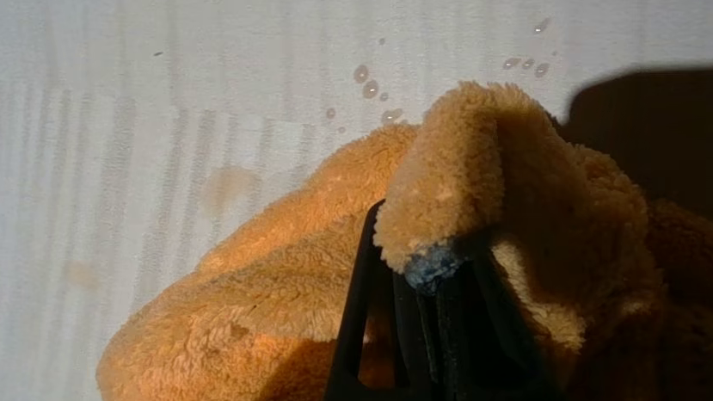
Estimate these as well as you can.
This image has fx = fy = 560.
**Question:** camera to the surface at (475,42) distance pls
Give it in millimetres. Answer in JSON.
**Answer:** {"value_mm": 137}

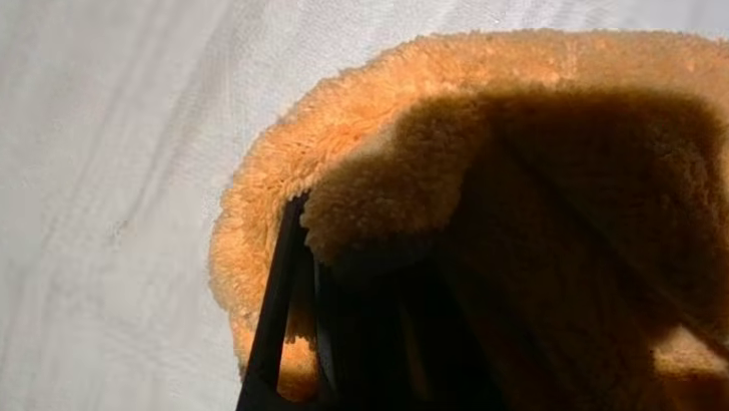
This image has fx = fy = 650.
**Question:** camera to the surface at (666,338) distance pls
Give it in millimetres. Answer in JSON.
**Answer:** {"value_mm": 148}

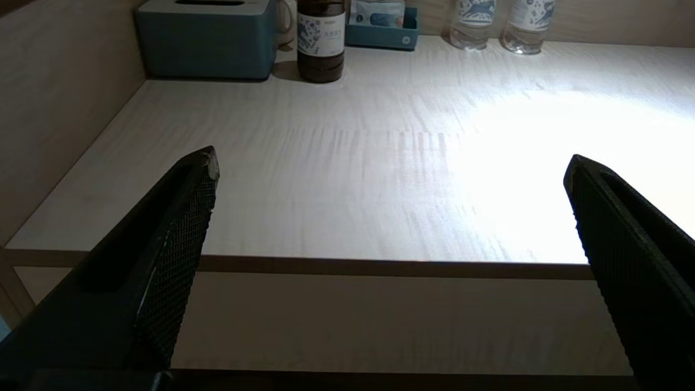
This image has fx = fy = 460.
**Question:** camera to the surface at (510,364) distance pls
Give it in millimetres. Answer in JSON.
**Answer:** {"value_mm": 469}

